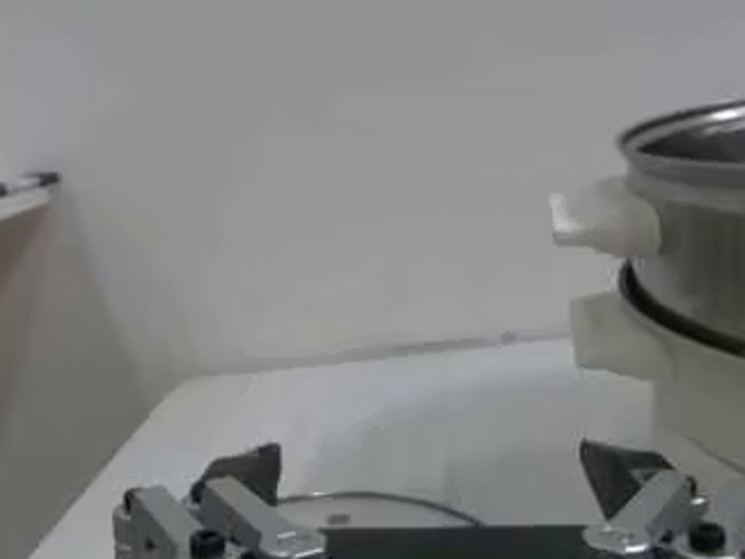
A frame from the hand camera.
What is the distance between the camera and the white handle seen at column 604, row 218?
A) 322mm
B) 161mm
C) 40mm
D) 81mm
A)

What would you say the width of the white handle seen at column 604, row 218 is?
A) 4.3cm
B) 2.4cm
A)

